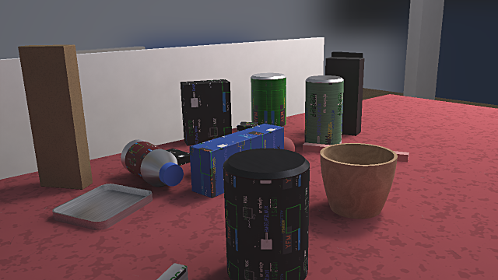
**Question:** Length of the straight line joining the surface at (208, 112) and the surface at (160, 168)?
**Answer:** 0.239 m

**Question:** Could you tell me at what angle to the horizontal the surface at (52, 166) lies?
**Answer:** 90°

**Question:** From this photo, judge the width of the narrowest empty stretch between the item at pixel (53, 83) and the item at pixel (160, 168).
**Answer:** 0.045 m

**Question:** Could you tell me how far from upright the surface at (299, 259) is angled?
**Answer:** 0°

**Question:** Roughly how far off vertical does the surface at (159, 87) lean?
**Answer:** 0°

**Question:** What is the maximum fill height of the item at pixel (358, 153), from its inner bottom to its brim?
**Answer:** 0.066 m

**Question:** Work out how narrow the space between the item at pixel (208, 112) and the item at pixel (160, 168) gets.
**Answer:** 0.126 m

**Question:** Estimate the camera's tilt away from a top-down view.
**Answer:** 74°

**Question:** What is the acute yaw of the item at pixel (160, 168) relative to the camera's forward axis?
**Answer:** 38°

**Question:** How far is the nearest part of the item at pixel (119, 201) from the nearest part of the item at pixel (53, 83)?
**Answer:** 0.032 m

